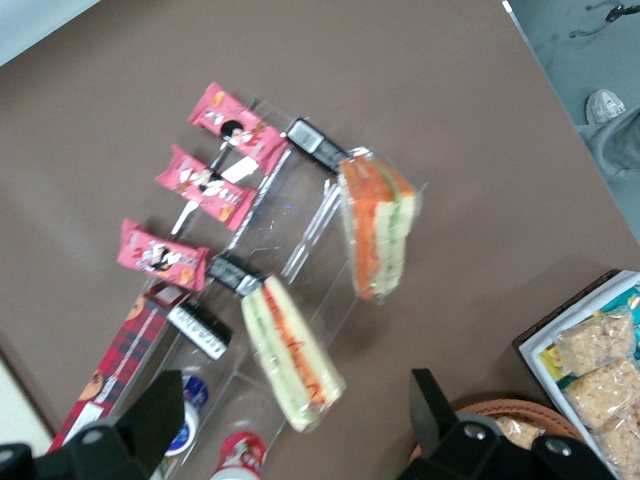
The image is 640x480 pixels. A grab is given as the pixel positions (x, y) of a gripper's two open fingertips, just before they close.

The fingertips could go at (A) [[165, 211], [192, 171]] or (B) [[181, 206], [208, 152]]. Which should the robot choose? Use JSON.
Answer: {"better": "B", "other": "finger_hits_object"}

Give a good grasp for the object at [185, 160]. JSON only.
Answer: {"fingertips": [[197, 210], [223, 166]]}

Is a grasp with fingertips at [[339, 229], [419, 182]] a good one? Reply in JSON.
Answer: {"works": true}

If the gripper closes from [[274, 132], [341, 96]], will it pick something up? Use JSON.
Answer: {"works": false, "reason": "off_balance"}

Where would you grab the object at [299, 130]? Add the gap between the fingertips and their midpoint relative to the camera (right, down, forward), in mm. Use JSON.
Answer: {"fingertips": [[334, 212], [414, 175]], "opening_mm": 77, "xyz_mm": [44, -41, 339]}

